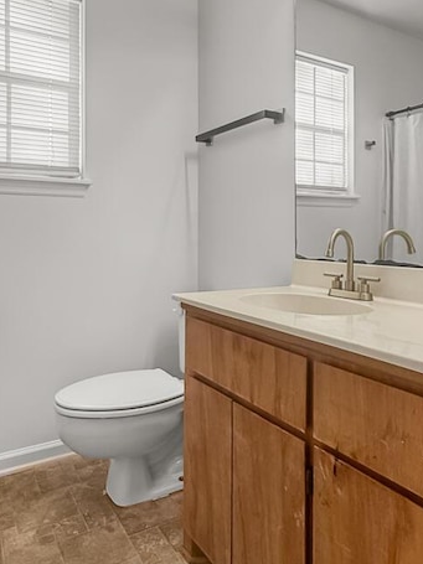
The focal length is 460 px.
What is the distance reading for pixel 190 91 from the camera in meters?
2.46

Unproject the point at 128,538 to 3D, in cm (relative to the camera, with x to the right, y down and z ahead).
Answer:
(-28, 87, 171)

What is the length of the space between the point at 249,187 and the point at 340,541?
1522 mm

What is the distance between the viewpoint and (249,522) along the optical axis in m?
1.23

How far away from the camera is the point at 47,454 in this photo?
225 centimetres

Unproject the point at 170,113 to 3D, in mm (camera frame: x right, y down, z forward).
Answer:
(-214, -908, 2413)

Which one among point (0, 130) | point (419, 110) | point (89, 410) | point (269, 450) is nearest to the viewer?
point (269, 450)

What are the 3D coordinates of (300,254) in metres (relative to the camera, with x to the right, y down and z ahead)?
(0.36, -0.12, 1.86)

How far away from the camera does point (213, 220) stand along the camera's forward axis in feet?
7.92

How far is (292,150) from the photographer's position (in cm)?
187

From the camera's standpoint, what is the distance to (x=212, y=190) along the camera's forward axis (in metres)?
2.41

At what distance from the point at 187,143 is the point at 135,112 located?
0.32m

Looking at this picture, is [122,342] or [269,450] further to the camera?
[122,342]

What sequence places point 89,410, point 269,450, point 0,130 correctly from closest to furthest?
point 269,450 → point 89,410 → point 0,130

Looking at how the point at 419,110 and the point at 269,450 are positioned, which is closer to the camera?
the point at 269,450

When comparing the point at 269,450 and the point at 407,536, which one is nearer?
the point at 407,536

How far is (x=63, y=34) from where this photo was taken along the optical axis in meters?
2.15

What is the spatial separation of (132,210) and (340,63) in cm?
122

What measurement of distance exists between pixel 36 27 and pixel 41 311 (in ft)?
4.31

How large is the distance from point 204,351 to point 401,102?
1.01m

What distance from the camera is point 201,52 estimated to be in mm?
2435

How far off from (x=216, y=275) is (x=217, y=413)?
1128 mm

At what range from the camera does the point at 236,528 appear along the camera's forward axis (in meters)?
1.29
